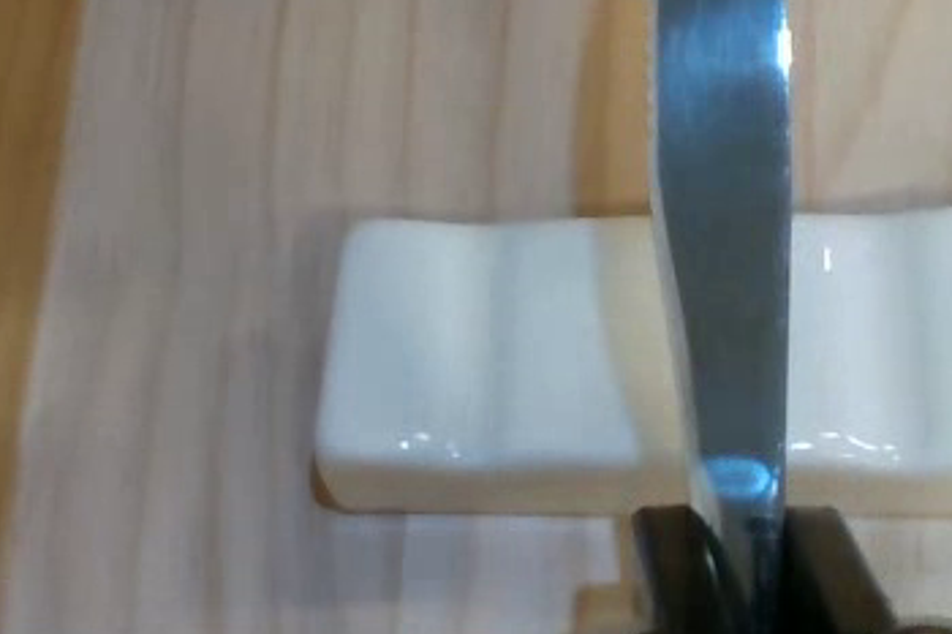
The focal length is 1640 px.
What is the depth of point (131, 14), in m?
0.297
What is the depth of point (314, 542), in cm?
25.6
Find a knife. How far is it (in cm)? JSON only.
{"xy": [724, 104], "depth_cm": 17.3}
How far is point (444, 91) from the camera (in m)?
0.283
